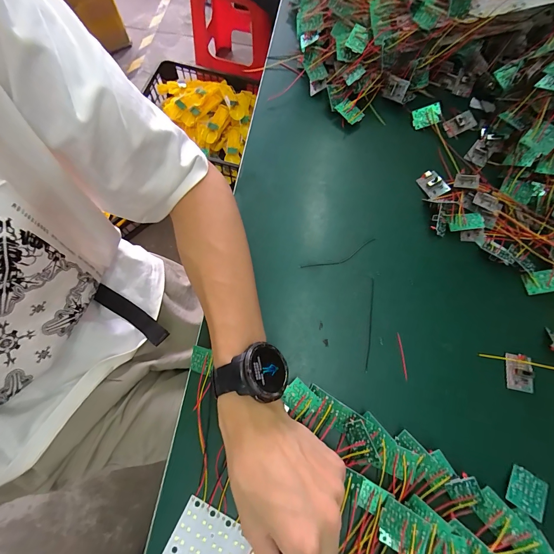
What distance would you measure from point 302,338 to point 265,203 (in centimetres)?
17.4

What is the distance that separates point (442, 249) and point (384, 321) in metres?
0.124

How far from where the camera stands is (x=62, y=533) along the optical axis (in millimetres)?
838

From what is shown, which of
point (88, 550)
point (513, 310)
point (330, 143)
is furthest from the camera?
point (88, 550)

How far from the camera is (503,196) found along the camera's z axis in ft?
1.208

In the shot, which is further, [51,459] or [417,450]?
[51,459]

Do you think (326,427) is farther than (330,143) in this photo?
No

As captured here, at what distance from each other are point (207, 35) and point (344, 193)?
1.276 metres

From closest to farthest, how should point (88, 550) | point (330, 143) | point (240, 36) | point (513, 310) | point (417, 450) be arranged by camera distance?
point (417, 450) → point (513, 310) → point (330, 143) → point (88, 550) → point (240, 36)

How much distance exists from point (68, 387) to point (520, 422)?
52.4 centimetres

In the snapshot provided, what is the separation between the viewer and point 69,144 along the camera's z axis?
0.223m

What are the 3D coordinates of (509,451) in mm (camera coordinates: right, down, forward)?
(226, 169, 284)

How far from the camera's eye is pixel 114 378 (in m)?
0.400

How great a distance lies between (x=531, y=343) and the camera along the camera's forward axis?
0.321 m

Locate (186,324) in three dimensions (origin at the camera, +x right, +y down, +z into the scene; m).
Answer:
(-0.135, 0.071, 0.437)

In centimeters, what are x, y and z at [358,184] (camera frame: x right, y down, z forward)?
(10.5, -11.8, 37.6)

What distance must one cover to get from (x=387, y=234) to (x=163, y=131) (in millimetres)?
268

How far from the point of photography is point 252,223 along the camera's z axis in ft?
1.187

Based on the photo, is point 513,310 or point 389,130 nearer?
point 513,310

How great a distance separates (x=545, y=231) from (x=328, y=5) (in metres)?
0.411

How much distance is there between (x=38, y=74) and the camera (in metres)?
0.184

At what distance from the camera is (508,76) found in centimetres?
39.4

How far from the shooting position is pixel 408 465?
26.3 cm
